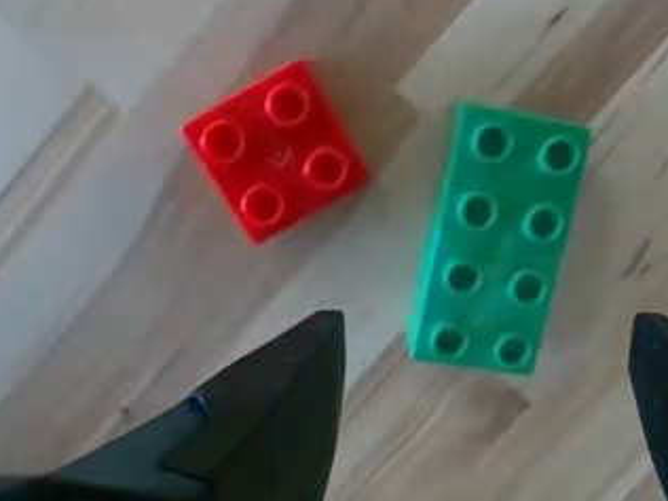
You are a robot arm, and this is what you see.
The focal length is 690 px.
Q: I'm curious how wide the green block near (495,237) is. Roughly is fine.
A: 3 centimetres
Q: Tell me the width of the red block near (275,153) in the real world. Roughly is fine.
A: 3 centimetres
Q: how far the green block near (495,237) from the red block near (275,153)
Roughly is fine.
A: 5 centimetres
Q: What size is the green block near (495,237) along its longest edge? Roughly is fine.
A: 6 centimetres
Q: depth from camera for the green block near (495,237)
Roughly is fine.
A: 16 centimetres
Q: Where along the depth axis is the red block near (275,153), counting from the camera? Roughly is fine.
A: 15 centimetres
